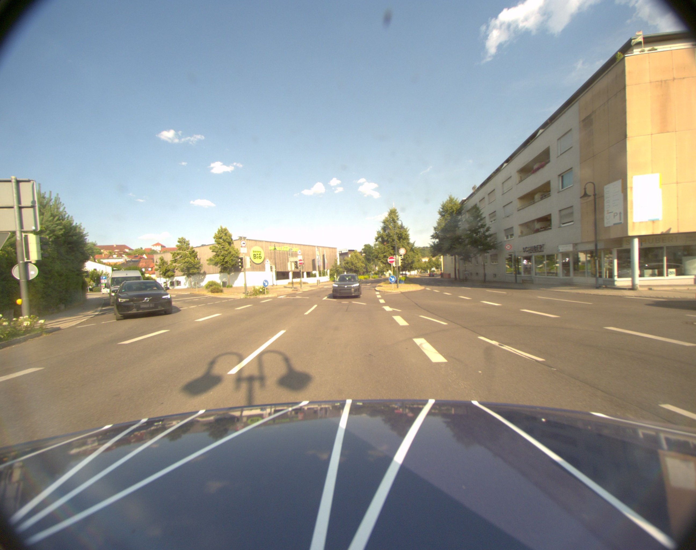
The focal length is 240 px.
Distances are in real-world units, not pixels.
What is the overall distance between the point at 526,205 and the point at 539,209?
3.91m

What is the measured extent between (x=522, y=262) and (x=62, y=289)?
3735 cm

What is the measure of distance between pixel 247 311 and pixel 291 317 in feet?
10.3

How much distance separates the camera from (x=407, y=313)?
9967 mm

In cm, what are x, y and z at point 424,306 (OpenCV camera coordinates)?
(353, 137, 1155)

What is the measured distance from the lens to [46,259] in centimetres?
889

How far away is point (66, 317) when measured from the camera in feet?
42.0

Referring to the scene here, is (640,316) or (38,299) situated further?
(38,299)

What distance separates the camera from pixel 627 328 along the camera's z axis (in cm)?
645

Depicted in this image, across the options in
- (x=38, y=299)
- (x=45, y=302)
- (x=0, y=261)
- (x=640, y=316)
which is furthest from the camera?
(x=45, y=302)

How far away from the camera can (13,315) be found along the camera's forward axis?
10758mm

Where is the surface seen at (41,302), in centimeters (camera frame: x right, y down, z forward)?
(-1629, 130, 1292)

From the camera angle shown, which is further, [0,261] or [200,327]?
[0,261]

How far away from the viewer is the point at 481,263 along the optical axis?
122 ft

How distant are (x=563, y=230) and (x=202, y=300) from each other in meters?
28.8

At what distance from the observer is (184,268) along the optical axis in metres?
43.3

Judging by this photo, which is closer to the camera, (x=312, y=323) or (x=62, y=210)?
(x=312, y=323)

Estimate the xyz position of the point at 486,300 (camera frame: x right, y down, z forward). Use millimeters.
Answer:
(7359, 1219, 13141)

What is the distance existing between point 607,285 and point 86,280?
1728 inches

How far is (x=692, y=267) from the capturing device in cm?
1499

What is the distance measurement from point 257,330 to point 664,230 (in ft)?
69.6

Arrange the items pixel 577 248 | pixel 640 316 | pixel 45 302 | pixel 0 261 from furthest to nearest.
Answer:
1. pixel 577 248
2. pixel 45 302
3. pixel 0 261
4. pixel 640 316

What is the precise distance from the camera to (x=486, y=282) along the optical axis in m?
30.0
